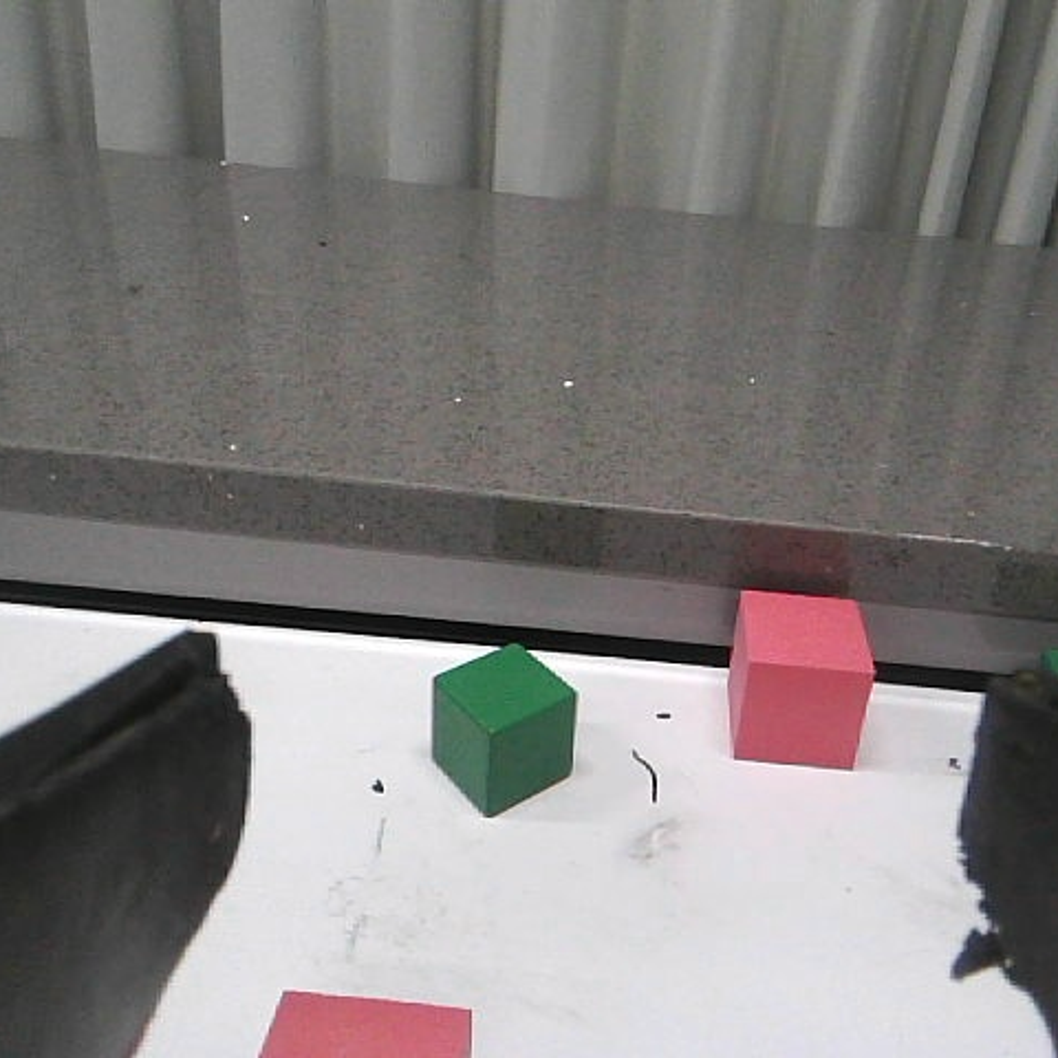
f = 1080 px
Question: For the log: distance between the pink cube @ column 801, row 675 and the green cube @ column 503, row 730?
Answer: 5.5 inches.

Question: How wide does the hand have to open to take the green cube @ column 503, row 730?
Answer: 3.0 inches.

